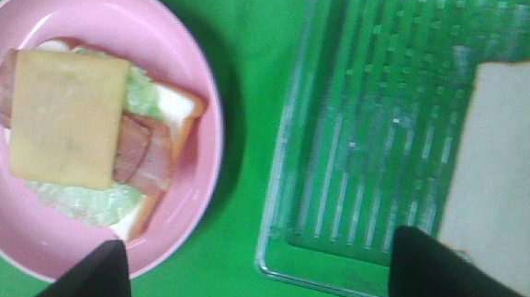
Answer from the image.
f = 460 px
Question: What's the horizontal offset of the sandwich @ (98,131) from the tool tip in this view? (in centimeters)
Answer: It's 9.5cm left.

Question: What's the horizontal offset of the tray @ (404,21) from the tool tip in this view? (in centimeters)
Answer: It's 9.7cm right.

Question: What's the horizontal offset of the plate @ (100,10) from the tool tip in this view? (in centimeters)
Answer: It's 9.9cm left.

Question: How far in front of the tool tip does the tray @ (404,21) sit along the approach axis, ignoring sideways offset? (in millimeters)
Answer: Something like 186mm.

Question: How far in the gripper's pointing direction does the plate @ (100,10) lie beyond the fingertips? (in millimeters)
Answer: Approximately 233mm.

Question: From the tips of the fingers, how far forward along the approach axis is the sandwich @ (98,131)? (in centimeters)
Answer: I'd say 18.4cm.

